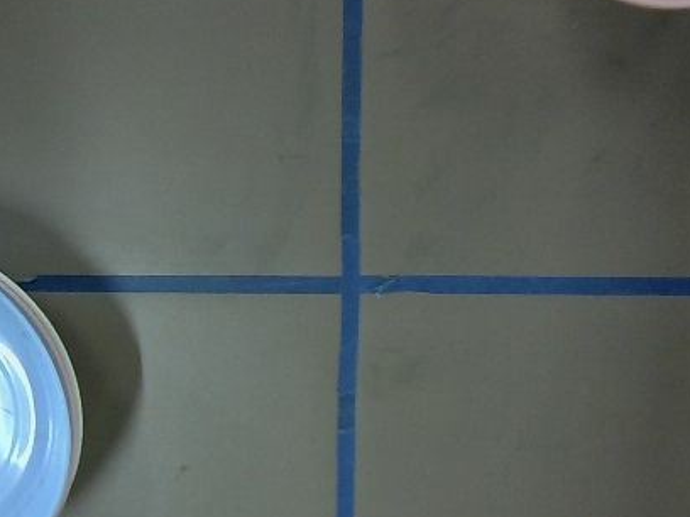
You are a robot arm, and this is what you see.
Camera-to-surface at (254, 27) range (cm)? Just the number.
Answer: 41
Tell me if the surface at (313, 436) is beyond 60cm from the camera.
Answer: No.
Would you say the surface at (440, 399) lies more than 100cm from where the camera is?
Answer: No.
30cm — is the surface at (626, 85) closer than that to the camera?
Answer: No.
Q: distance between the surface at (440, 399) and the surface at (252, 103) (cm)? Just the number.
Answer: 19
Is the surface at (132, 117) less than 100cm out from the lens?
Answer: Yes.
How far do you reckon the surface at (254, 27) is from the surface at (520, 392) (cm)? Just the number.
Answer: 24
